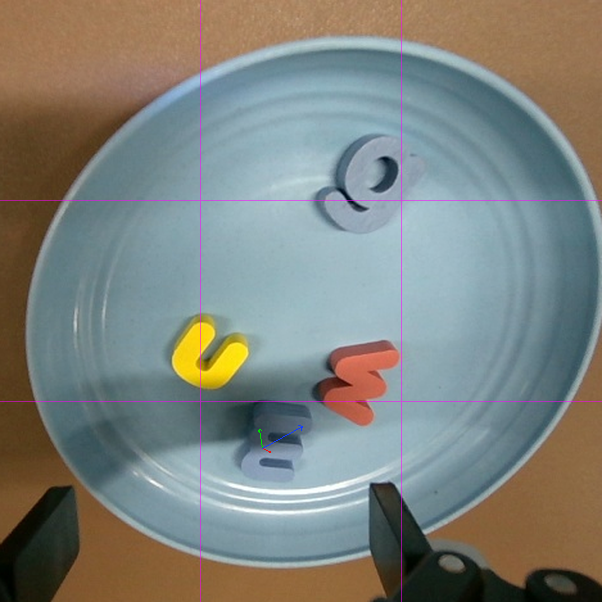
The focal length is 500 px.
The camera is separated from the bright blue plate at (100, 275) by 16 cm.
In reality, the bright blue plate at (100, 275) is 19 cm wide.
